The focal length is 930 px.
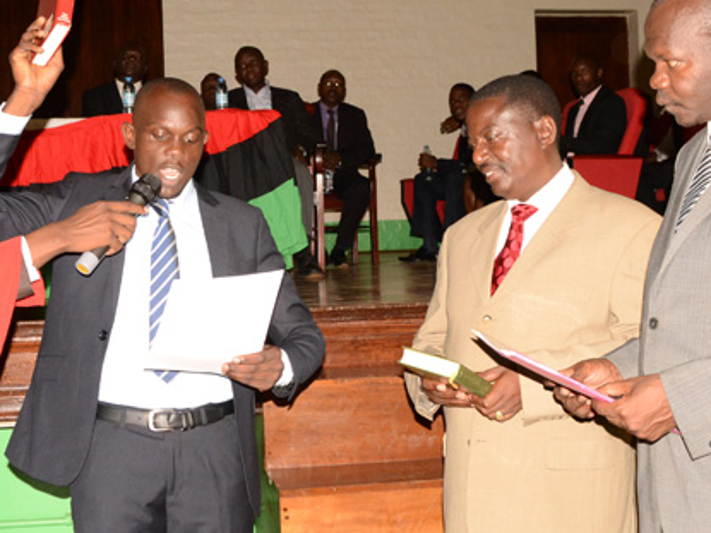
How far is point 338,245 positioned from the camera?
7220mm

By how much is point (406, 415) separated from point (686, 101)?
1759 mm

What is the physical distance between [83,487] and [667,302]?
1.32m

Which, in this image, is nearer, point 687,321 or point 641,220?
point 687,321

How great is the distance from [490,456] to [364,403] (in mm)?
1179

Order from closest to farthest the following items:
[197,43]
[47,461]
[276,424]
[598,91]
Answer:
1. [47,461]
2. [276,424]
3. [598,91]
4. [197,43]

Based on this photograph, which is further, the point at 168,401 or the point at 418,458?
the point at 418,458

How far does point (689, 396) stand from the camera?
161 cm

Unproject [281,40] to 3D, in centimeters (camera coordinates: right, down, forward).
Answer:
(-71, -217, 887)

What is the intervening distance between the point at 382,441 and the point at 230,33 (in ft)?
20.8

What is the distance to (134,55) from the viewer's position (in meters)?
7.26

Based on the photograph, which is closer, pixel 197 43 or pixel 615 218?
pixel 615 218

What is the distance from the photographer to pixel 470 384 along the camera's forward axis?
5.95 feet

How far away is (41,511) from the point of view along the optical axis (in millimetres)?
3239

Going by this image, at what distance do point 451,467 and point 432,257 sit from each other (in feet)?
18.1

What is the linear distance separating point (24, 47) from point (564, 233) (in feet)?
4.01

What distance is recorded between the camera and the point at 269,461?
315cm

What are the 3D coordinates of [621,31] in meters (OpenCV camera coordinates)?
(2.76, -2.44, 9.85)

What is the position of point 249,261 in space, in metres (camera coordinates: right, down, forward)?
(-0.27, -0.01, 2.30)

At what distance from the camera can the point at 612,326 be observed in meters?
2.08

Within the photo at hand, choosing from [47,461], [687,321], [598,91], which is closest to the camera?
[687,321]

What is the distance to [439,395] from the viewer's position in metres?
2.10

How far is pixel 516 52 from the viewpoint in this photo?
30.9ft
